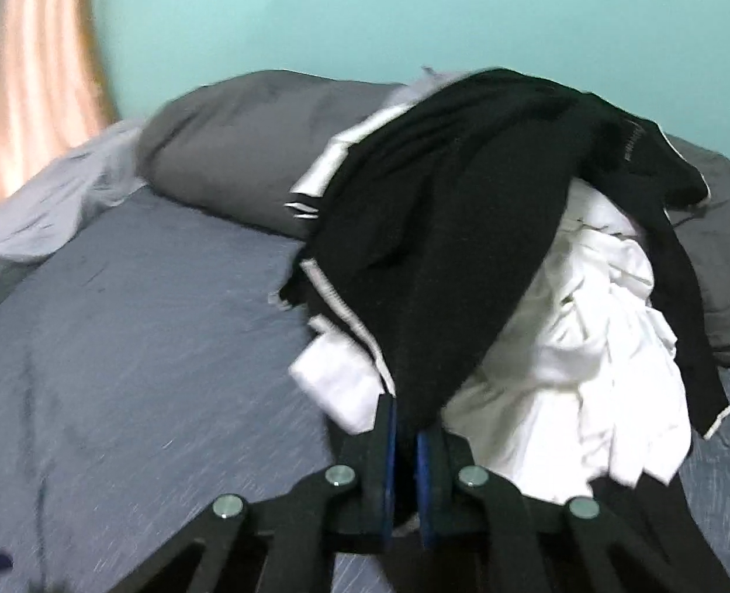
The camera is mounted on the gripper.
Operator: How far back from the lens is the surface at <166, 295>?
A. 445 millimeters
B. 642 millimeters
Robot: A
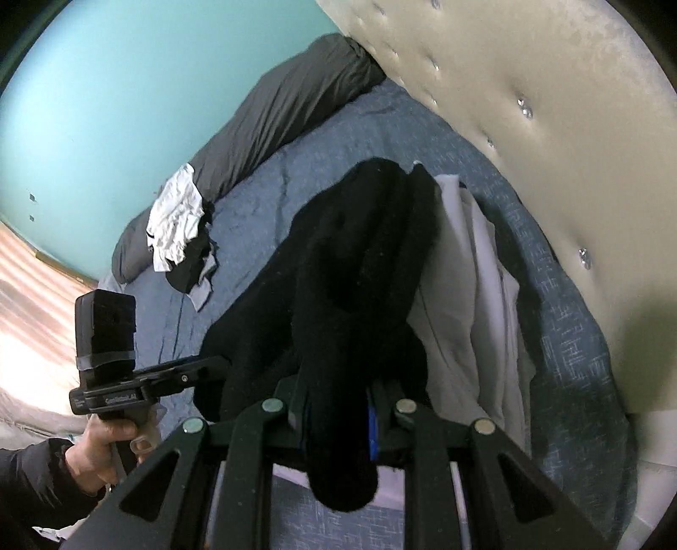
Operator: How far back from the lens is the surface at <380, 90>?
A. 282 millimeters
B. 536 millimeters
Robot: B
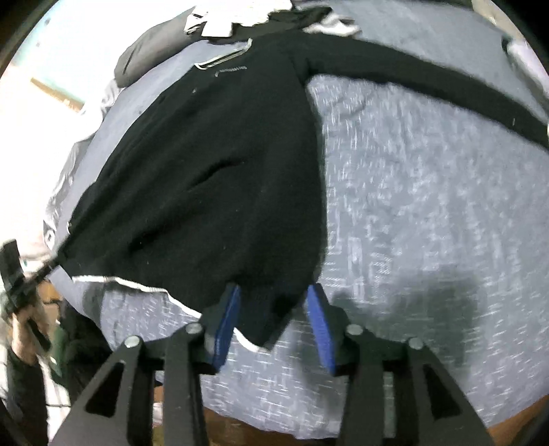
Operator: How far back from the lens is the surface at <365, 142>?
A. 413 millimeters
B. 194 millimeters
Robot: B
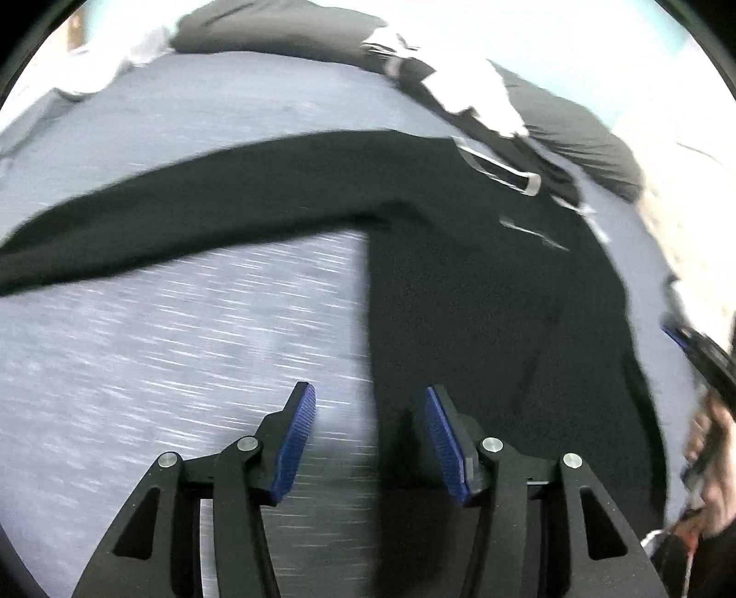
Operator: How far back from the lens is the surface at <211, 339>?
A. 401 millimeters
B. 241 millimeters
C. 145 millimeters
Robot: C
